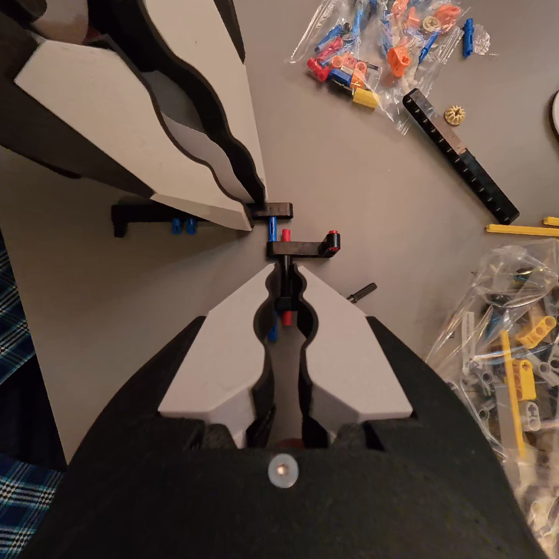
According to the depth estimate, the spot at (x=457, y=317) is 14.0 cm from the camera.
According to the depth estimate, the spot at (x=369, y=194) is 16.5 cm from the camera.
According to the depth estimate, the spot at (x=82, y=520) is 4.5 cm from the camera.
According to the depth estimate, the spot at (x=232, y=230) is 15.9 cm from the camera.
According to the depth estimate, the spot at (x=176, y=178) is 10.2 cm from the camera.
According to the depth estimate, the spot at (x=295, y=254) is 15.1 cm from the camera.
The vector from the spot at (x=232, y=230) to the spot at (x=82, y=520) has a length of 13.5 cm.
